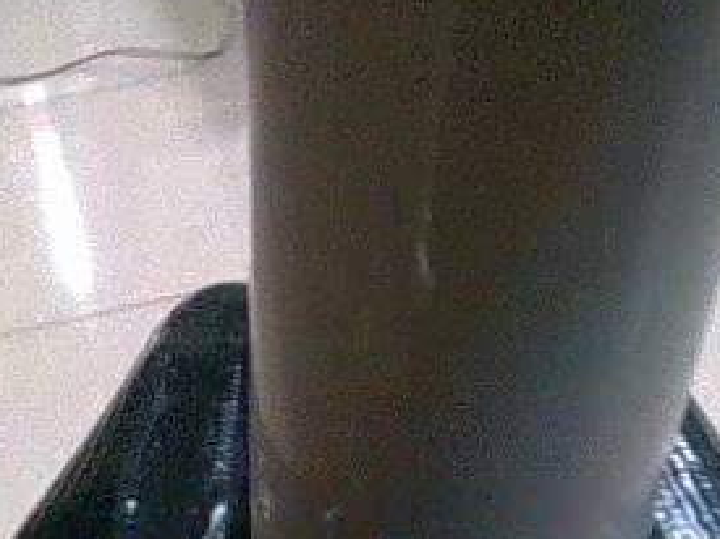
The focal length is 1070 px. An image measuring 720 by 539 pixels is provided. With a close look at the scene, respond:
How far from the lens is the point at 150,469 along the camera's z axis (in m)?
0.06

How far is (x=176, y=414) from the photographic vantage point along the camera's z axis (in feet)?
0.22

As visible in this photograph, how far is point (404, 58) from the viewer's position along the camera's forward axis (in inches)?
2.14

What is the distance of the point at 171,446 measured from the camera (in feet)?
0.21
